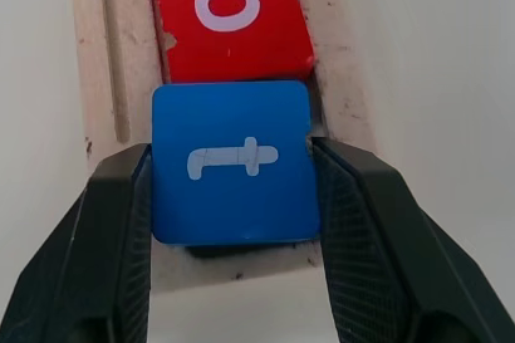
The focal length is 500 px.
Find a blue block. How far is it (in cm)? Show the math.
Position in the image: (233, 163)
Endpoints: (231, 83), (236, 243)
Size in pixels = √((236 - 231)² + (243 - 83)²) = 160 px
True size ≈ 3.1 cm
Distance = focal length · true size / size in pixels = 500 · 3.1 / 160 = 9.7 cm
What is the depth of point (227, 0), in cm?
11.4
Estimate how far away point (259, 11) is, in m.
0.113
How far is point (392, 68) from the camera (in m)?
0.113
